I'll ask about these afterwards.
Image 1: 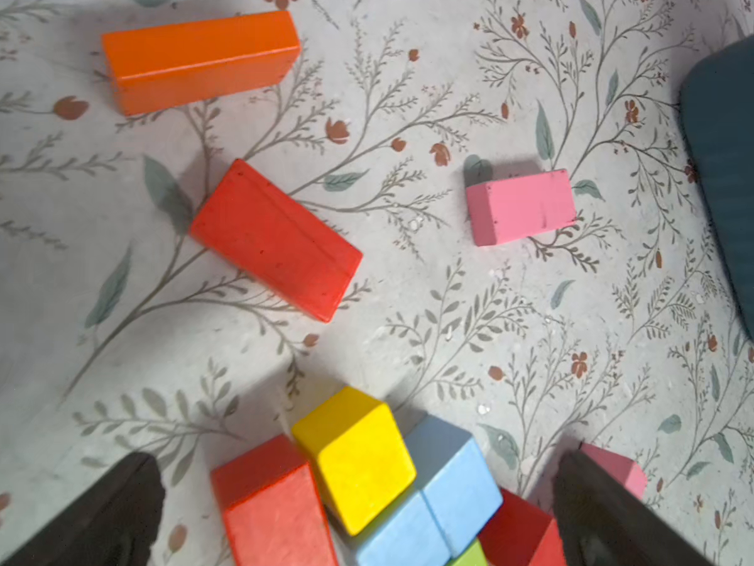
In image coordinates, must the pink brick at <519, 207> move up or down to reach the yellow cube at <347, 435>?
Down.
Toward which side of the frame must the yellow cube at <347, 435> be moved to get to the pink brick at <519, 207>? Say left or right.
Right.
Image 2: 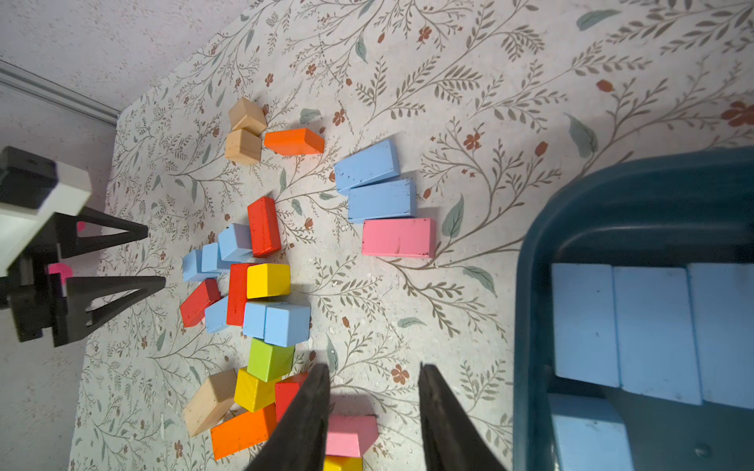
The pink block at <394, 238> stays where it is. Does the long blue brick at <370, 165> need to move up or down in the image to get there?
Down.
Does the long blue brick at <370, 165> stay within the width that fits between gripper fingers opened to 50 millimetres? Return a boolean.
True
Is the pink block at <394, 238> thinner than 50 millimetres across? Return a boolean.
True
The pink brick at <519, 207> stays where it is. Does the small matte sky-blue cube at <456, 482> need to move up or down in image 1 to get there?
Up.
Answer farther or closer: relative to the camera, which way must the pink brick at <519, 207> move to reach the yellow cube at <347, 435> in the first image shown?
Closer.
